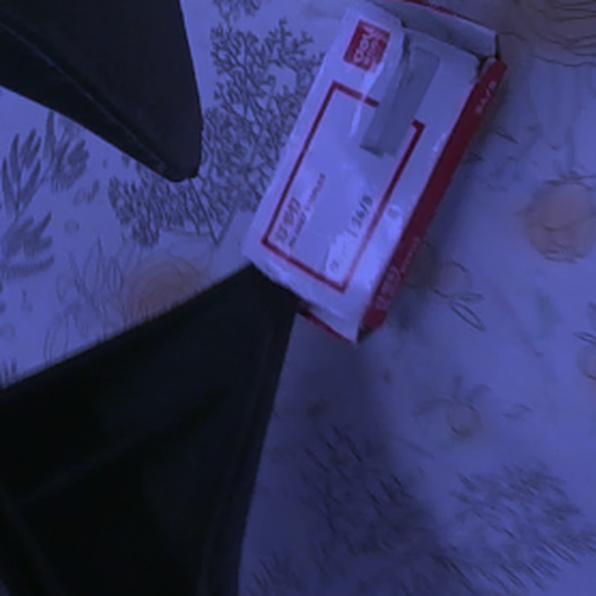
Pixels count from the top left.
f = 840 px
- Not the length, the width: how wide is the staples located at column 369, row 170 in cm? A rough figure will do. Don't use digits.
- Four centimetres
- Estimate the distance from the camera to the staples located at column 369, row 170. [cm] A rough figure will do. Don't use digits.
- Nineteen centimetres
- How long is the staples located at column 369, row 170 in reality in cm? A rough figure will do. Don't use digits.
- Seven centimetres
